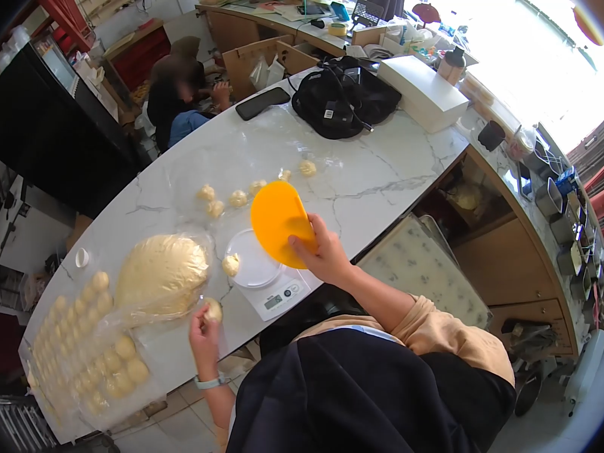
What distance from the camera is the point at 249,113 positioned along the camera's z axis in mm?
629

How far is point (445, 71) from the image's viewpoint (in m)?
0.543

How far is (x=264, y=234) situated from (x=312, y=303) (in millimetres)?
880

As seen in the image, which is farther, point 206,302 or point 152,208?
point 152,208

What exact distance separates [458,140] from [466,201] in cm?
40.8

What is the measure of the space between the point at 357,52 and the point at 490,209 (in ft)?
3.064

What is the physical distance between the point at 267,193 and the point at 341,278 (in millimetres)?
174

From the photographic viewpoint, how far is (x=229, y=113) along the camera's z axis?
65.2 centimetres

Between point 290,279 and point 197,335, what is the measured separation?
0.224 metres

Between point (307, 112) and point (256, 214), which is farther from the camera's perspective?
point (307, 112)

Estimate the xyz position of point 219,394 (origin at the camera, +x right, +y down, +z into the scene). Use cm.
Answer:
(-15.0, 30.6, 32.5)

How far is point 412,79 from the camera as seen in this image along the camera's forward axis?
1.873ft

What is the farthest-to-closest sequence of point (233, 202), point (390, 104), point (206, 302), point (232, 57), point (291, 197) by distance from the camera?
point (232, 57)
point (390, 104)
point (233, 202)
point (206, 302)
point (291, 197)

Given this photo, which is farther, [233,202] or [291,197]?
[233,202]

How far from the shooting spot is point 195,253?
47.2 cm

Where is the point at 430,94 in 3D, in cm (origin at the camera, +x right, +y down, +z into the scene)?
(40.1, -41.3, 55.9)

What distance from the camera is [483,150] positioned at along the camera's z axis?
0.597 m

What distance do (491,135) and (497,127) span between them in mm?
47

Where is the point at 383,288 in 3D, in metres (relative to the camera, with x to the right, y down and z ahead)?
(0.135, 0.101, 0.356)

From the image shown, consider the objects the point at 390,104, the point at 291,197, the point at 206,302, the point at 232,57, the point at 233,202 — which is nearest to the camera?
the point at 291,197

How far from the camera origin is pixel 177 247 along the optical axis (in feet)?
1.488

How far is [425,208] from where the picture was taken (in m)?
1.150

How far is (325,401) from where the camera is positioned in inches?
6.99
